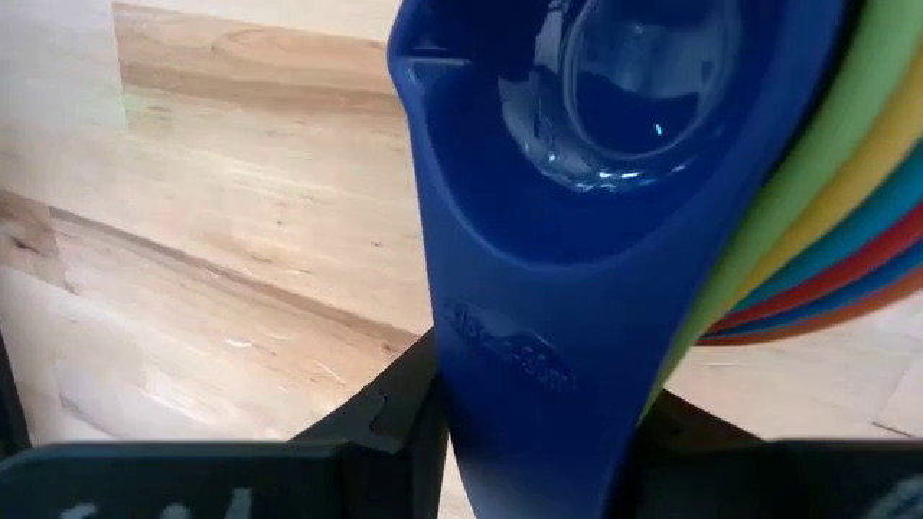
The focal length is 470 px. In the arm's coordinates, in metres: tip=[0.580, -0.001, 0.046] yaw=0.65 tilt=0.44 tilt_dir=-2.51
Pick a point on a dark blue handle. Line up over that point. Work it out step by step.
Dark blue handle: pixel (519, 361)
Spot straight below the gripper: (546, 282)
Offset right in the picture ~ 0.015 m, ignoring height (the point only appears left of the landing spot because of the viewpoint)
Offset up in the picture ~ 0.018 m, ignoring height (the point only appears below the landing spot because of the viewpoint)
Picture right, in the arm's axes = (cos(yaw), sin(yaw)) = (cos(0.65), sin(0.65)) = (0.796, 0.605)
Picture up, in the arm's axes = (-sin(yaw), cos(yaw)) = (-0.605, 0.796)
Move = offset right * picture right + offset up * picture up = 0.015 * (0.796, 0.605) + 0.018 * (-0.605, 0.796) = (0.001, 0.023) m
Goal = tip + move = (0.580, -0.001) + (0.001, 0.023) = (0.581, 0.022) m
Length of the move = sqrt(0.001**2 + 0.023**2) = 0.023 m
Lined up to begin with (within 0.02 m)? 0.023 >= 0.02, so no
